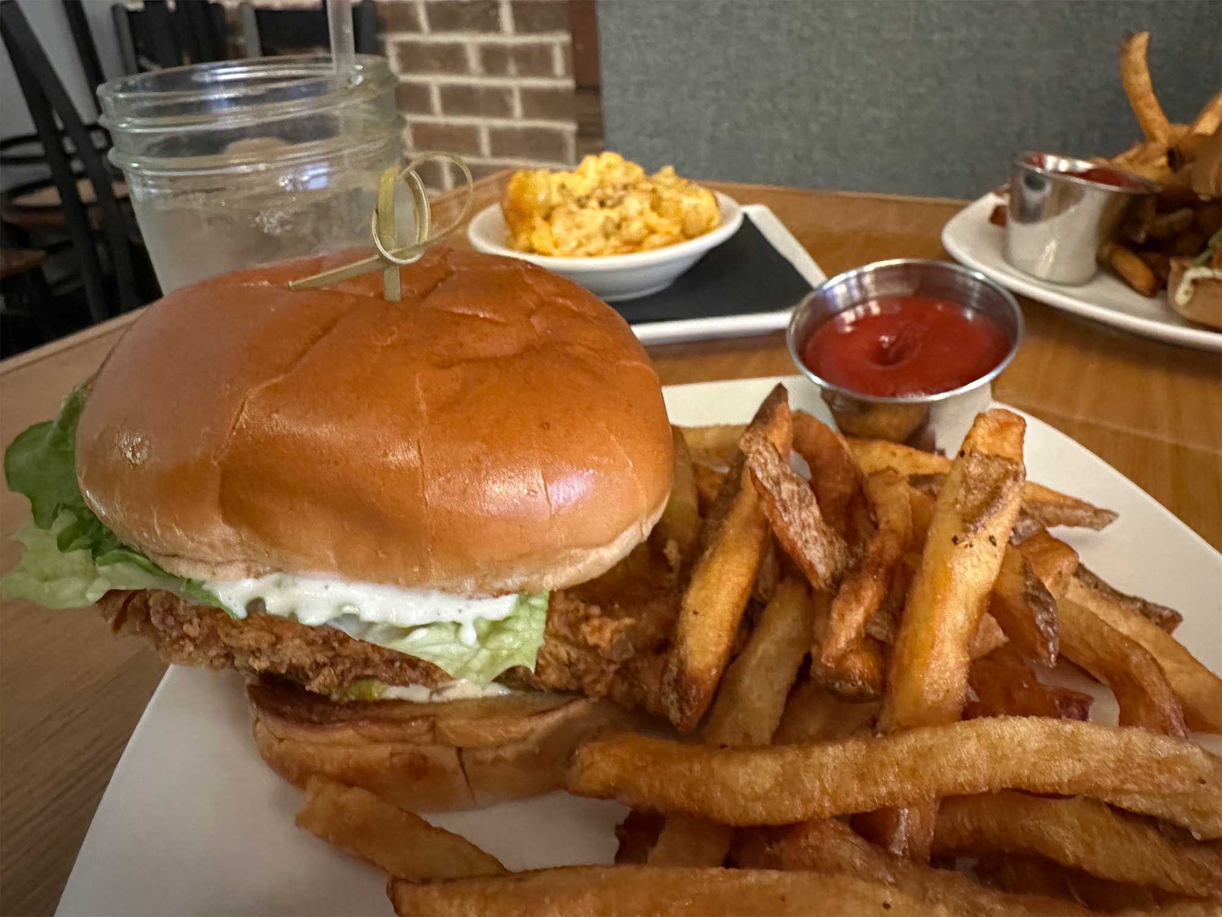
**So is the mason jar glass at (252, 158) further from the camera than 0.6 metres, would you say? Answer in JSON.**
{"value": false}

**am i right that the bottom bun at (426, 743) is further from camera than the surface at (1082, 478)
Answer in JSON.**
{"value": false}

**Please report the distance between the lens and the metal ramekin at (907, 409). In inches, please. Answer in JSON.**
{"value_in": 11.6}

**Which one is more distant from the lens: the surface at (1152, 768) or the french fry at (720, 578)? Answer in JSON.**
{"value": "french fry at (720, 578)"}

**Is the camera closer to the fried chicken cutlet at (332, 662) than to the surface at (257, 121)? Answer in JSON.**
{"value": true}

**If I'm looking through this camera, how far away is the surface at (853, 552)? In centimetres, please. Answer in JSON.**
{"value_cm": 23.0}

